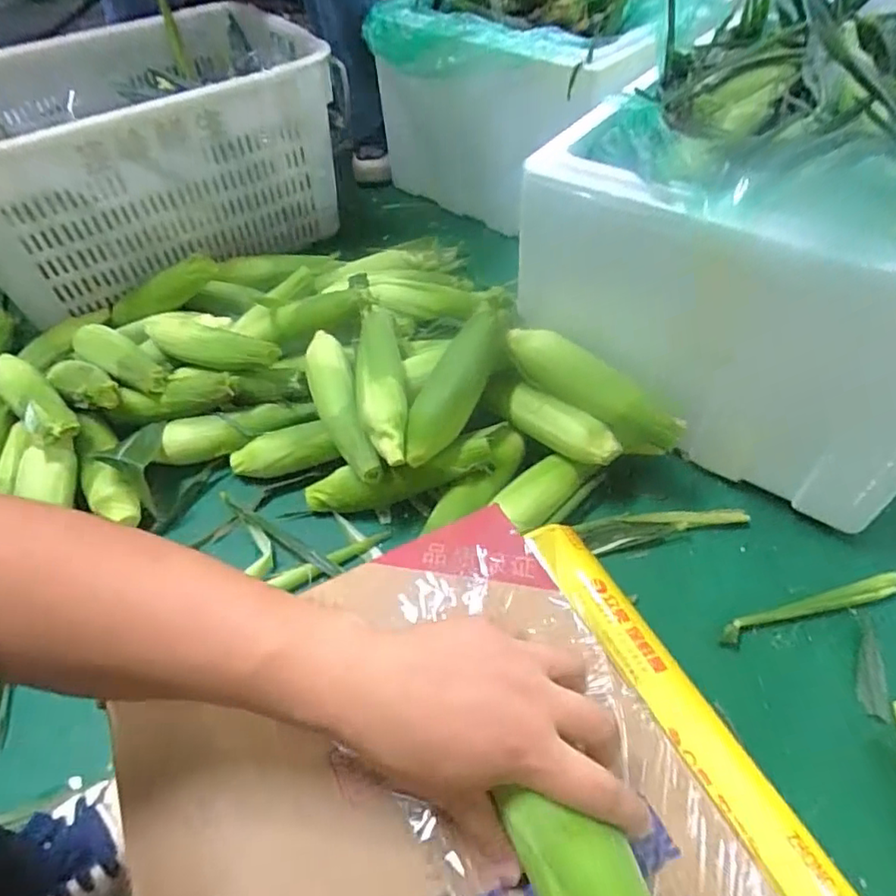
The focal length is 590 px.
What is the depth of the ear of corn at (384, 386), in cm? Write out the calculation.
Opposite edges: (374, 305), (390, 466)
Physical size ≈ 18.5 cm
Size in the image = √((390 − 374)² + (466 − 305)²) = 162 px
Depth = focal length × physical size / size in the image = 590 × 18.5 / 162 = 67.4 cm
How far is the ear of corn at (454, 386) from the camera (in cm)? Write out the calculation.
Opposite edges: (497, 310), (409, 465)
Physical size ≈ 19.8 cm
Size in the image = √((497 − 409)² + (465 − 310)²) = 178 px
Depth = focal length × physical size / size in the image = 590 × 19.8 / 178 = 65.6 cm
